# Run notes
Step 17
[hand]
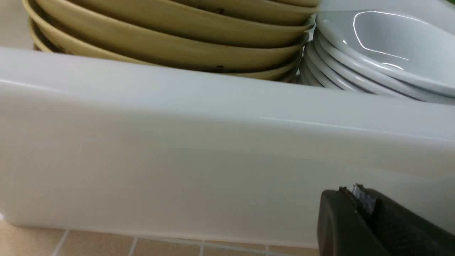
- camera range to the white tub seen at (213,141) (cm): 15.0
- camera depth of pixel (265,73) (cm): 24.2
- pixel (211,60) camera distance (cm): 22.0
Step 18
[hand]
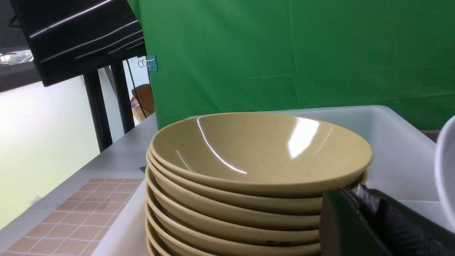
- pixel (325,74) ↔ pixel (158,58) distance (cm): 36.6
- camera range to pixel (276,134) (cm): 42.3
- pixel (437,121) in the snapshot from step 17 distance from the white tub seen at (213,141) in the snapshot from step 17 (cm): 10.9
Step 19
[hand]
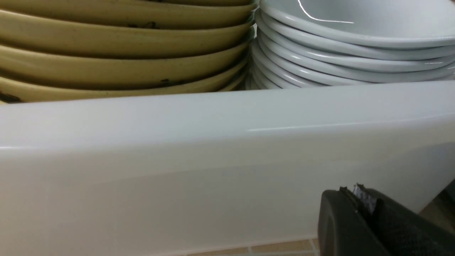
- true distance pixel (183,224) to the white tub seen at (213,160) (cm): 7.0
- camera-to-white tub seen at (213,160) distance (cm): 14.6
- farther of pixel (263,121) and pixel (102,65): pixel (102,65)
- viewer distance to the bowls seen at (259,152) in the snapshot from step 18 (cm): 41.3
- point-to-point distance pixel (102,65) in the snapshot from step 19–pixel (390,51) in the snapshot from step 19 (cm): 17.6
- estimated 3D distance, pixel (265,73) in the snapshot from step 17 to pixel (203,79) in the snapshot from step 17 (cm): 10.0
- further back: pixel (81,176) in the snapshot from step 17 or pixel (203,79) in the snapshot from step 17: pixel (81,176) in the snapshot from step 17
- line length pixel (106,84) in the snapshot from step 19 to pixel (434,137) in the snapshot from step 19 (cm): 19.0
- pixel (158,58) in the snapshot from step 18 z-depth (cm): 72.2
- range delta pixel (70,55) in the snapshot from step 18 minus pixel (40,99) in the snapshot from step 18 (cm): -66.3
